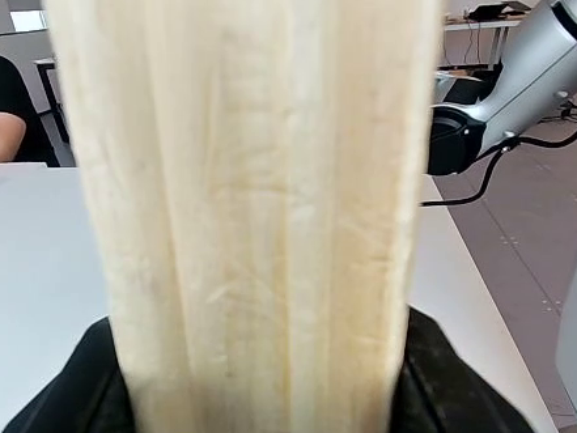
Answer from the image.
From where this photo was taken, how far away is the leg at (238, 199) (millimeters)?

Approx. 57 mm.

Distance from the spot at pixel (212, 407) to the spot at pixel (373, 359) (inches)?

Approx. 1.1 in.

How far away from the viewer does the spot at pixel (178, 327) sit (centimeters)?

Approx. 5.8 cm.

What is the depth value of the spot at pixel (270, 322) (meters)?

Approx. 0.058 m.

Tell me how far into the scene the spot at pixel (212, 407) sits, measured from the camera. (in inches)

Approx. 2.4 in.

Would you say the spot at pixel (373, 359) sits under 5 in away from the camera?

Yes.

